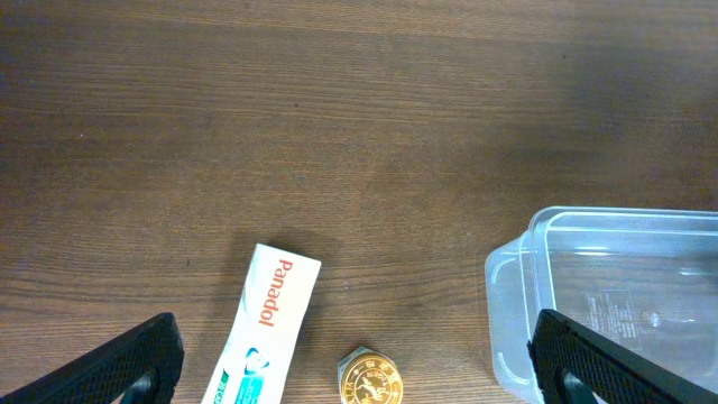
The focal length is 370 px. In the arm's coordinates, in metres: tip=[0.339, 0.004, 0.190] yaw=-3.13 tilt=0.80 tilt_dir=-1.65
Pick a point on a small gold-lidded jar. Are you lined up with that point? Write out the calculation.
Small gold-lidded jar: at (370, 377)
Going straight down, the gripper lands at: (335, 330)
Gap right in the image ≈ 0.022 m
Gap up in the image ≈ -0.028 m
Image right, in the arm's axes = (cos(yaw), sin(yaw)) = (cos(-3.13), sin(-3.13)) = (-1.000, -0.012)
Image up, in the arm's axes = (-sin(yaw), cos(yaw)) = (0.012, -1.000)
Move = gap right × image right + gap up × image up = 0.022 × (-1.000, -0.012) + (-0.028) × (0.012, -1.000) = (-0.022, 0.028) m
New position = tip + move = (0.339, 0.004) + (-0.022, 0.028) = (0.317, 0.032) m
Length of the move = √((-0.022)² + 0.028²) = 0.036 m
Lined up (within 0.02 m)? 0.036 ≥ 0.02, so no
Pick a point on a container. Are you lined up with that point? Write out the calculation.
Container: at (614, 265)
Going straight down, the gripper lands at: (335, 330)
Gap right in the image ≈ 0.248 m
Gap up in the image ≈ 0.056 m
Image right, in the arm's axes = (cos(yaw), sin(yaw)) = (cos(-3.13), sin(-3.13)) = (-1.000, -0.012)
Image up, in the arm's axes = (-sin(yaw), cos(yaw)) = (0.012, -1.000)
Move = gap right × image right + gap up × image up = 0.248 × (-1.000, -0.012) + 0.056 × (0.012, -1.000) = (-0.247, -0.059) m
New position = tip + move = (0.339, 0.004) + (-0.247, -0.059) = (0.092, -0.055) m
Length of the move = √((-0.247)² + (-0.059)²) = 0.254 m
Lined up (within 0.02 m)? 0.254 ≥ 0.02, so no
